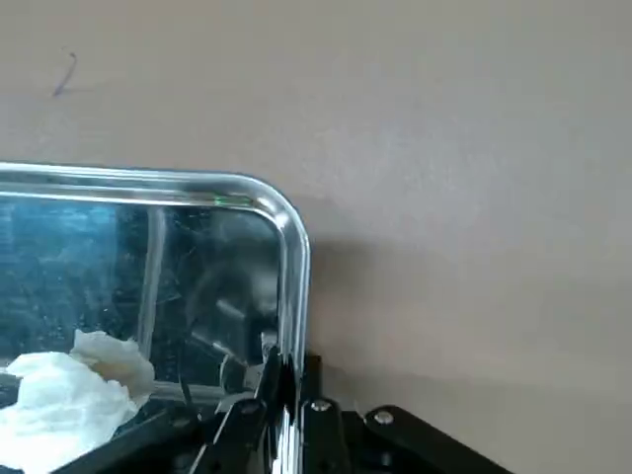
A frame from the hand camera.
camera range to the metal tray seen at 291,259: 0.151 m
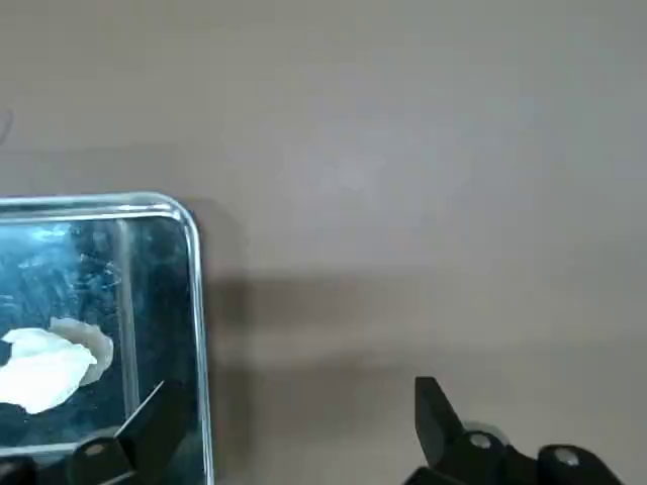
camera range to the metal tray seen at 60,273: 0.226 m
